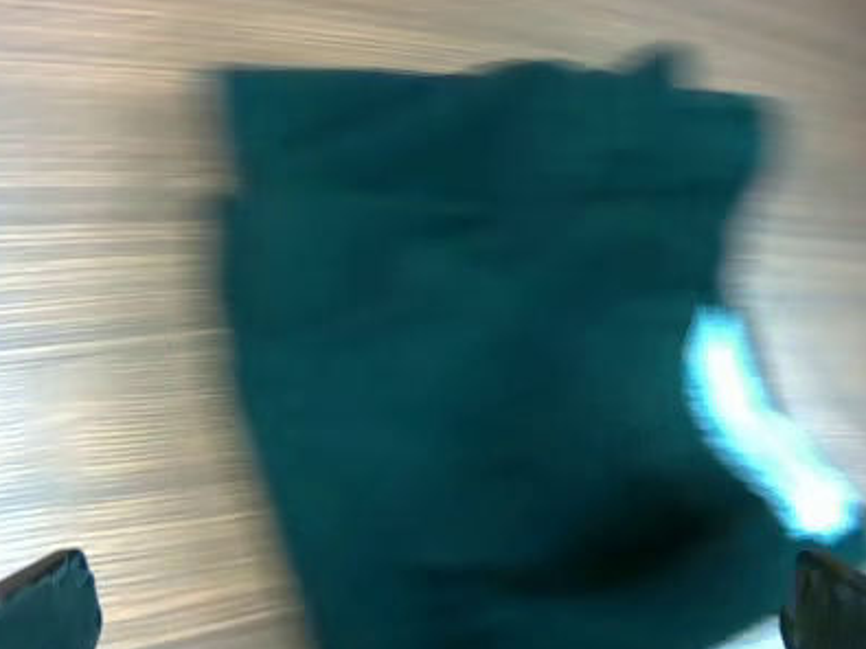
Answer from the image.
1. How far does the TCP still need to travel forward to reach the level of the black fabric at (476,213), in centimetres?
24.3 cm
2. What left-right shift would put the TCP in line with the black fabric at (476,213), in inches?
0.5 in right
